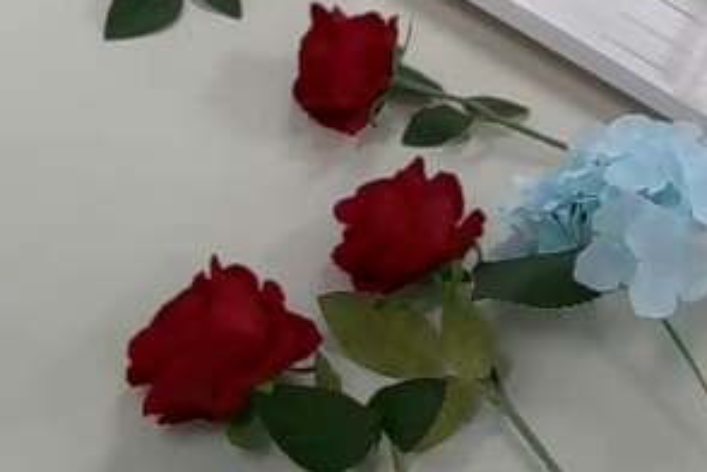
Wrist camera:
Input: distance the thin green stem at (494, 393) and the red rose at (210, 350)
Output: 17.3 centimetres
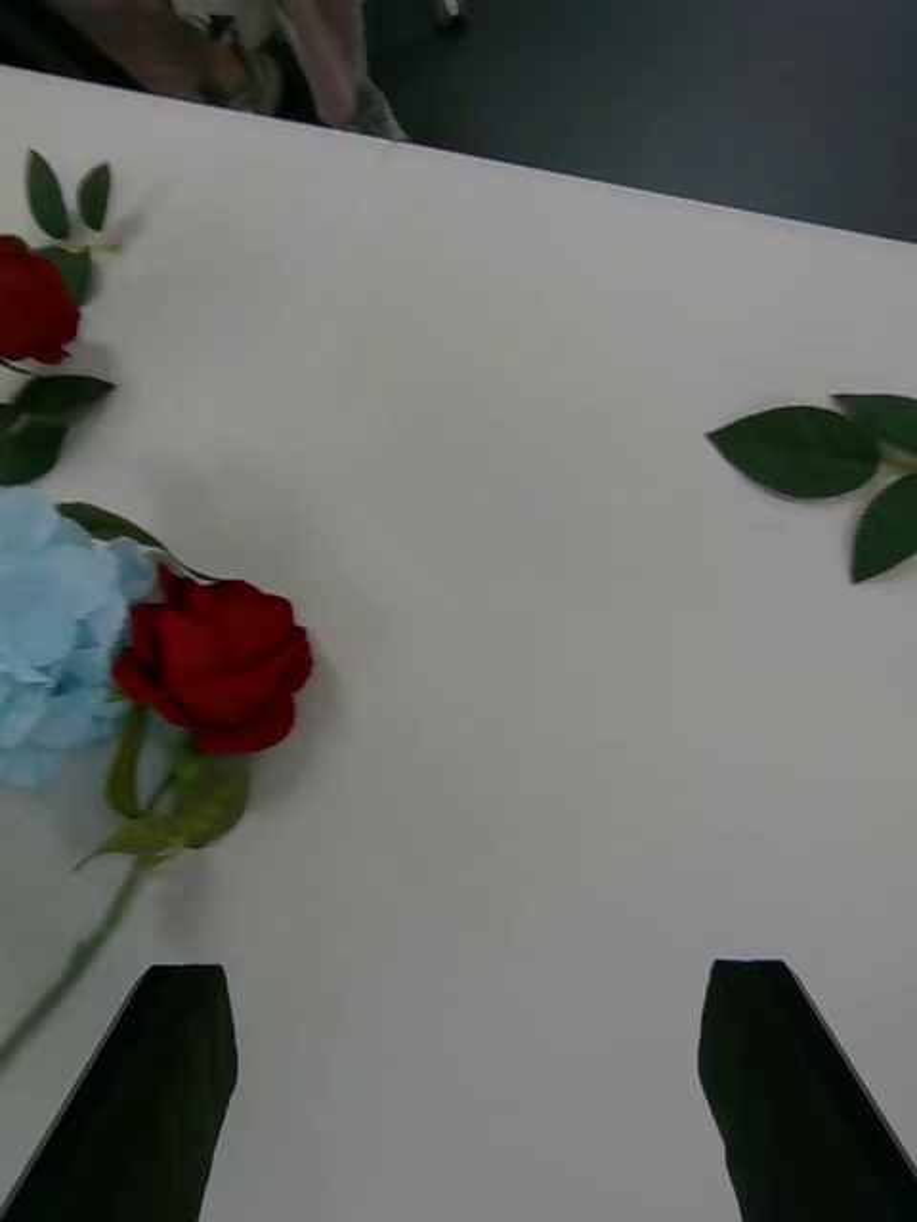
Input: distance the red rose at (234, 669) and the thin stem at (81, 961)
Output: 17.5 centimetres
